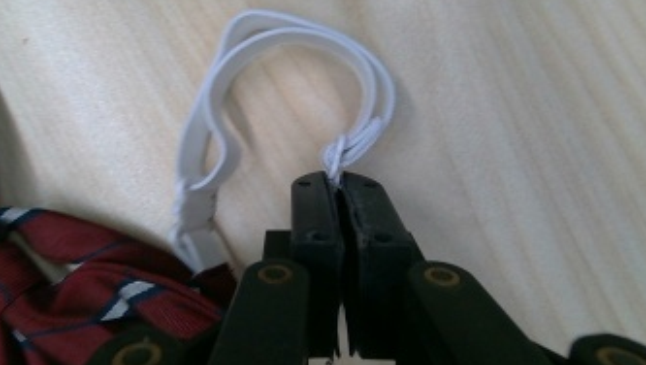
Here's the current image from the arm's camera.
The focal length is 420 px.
The 3D distance between the surface at x=156, y=321 and the surface at x=425, y=49 comes to 10 cm.
The distance from the camera to the surface at x=284, y=55 exceeds that to the surface at x=204, y=305 by 3 cm.
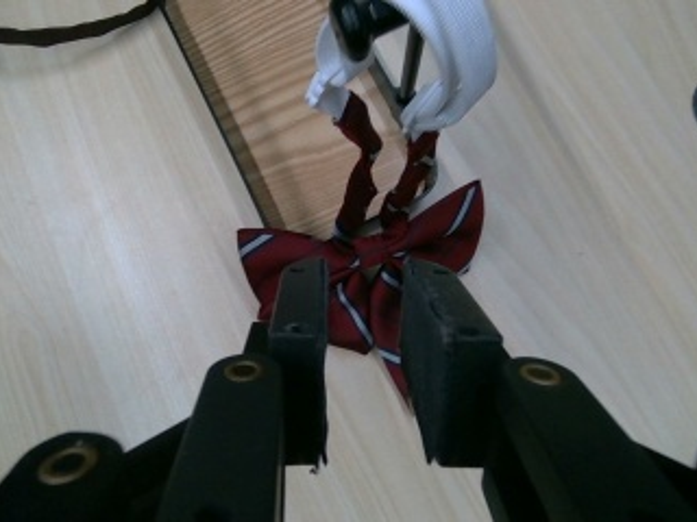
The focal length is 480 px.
The 3D distance between the surface at x=343, y=449 and the surface at x=597, y=66 comes to 28 cm.
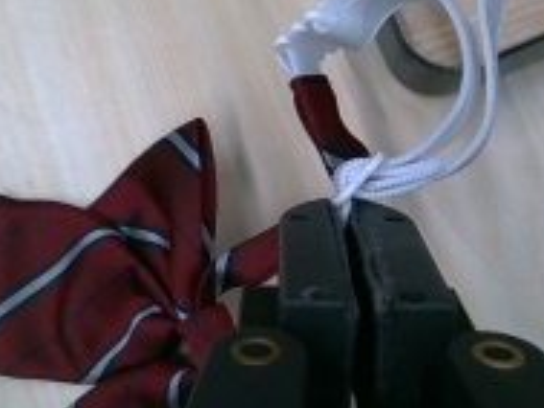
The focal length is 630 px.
The 3D distance between the surface at x=200, y=242 and the surface at x=24, y=127 comes to 8 cm.
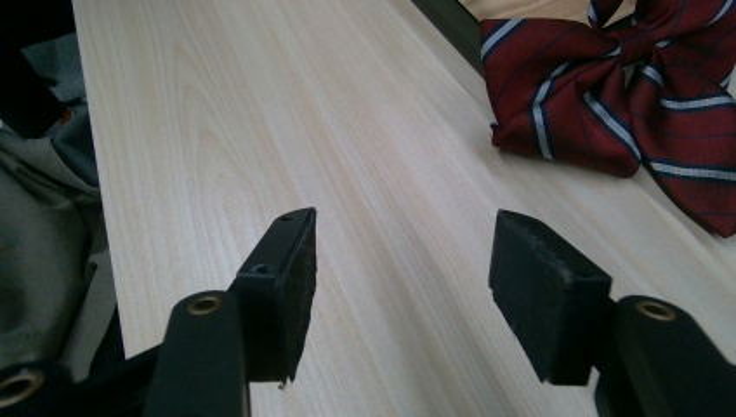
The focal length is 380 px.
The 3D distance between the surface at x=52, y=198 and the surface at x=634, y=291 comes to 39 cm.
